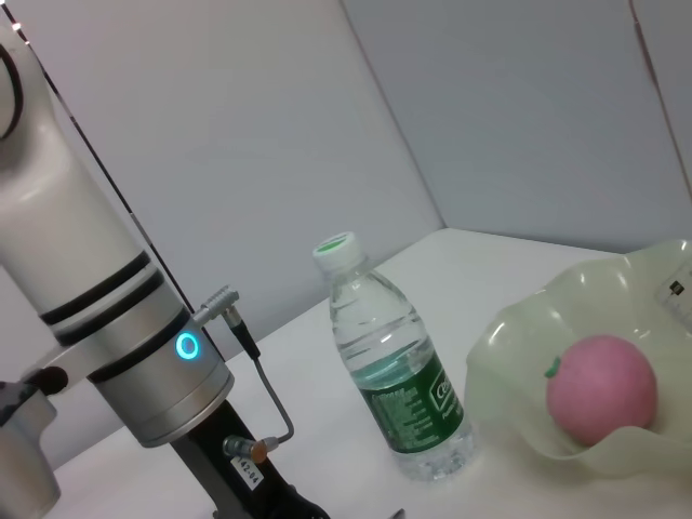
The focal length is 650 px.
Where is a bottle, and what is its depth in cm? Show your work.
Pixel: (385, 346)
Edges: (330, 238), (448, 474)
Span in the image = √((448 - 330)² + (474 - 238)²) = 264 px
Physical span ≈ 18.1 cm
Depth = focal length · physical span / span in the image = 650 · 18.1 / 264 = 44.6 cm
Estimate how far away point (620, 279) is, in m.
0.498
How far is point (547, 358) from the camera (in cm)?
49.1
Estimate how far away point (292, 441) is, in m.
0.583
